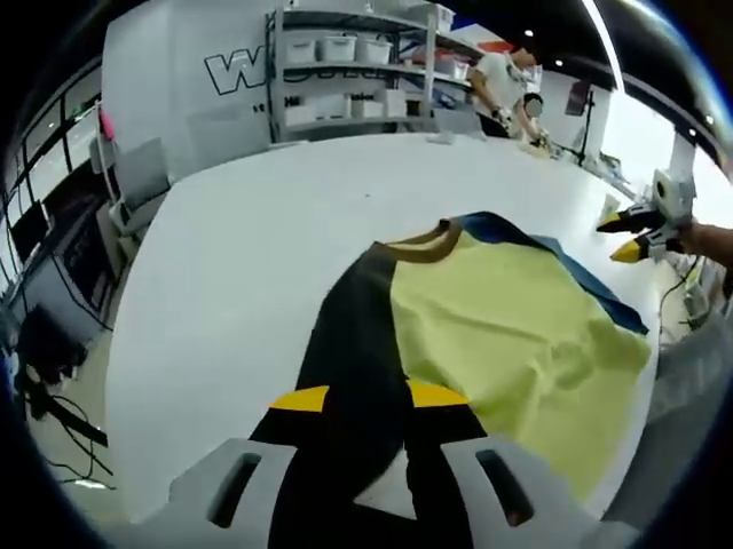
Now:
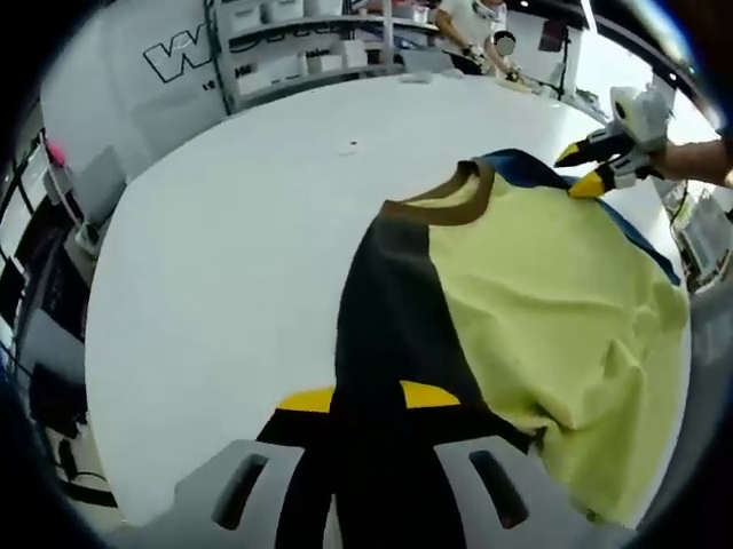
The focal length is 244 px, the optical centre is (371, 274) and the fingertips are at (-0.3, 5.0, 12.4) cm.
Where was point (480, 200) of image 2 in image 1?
[444, 248]
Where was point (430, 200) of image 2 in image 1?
[406, 245]
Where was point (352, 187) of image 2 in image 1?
[359, 226]
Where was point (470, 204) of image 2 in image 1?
[435, 250]
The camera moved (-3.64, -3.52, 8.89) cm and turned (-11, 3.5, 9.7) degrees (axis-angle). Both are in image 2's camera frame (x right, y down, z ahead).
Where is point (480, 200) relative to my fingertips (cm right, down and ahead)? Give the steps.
Match in image 1: (444, 248)
Lens distortion: too large to triangulate
Depth by eye ≈ 20.6 cm
Right of the camera ≈ 10.3 cm
Down from the camera ≈ -7.0 cm
Offset = (right, down, depth) - fingertips = (10.3, -7.0, 20.6) - (-0.3, 5.0, 12.4) = (10.6, -12.0, 8.2) cm
Between the fingers? no
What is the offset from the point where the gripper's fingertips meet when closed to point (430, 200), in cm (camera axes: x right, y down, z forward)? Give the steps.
Match in image 1: (406, 245)
Lens distortion: small
Corrected for the turn = (406, 245) rotated by (11, -3.5, -9.7) degrees = (383, 192)
Shift in x = 383 - 430 = -47 px
Pixels from centre = 383 - 371 = 12 px
Depth = (focal length · move right - pixels from centre · move ahead) / shift = (244 · (-3.64) - 12 · 8.89) / (-47) = (-888.16 - 106.68) / (-47) = -994.84 / (-47) = 21.2 cm
Right of the camera ≈ 5.4 cm
Down from the camera ≈ -6.8 cm
Offset = (right, down, depth) - fingertips = (5.4, -6.8, 21.2) - (-0.3, 5.0, 12.4) = (5.7, -11.8, 8.8) cm
Between the fingers? no
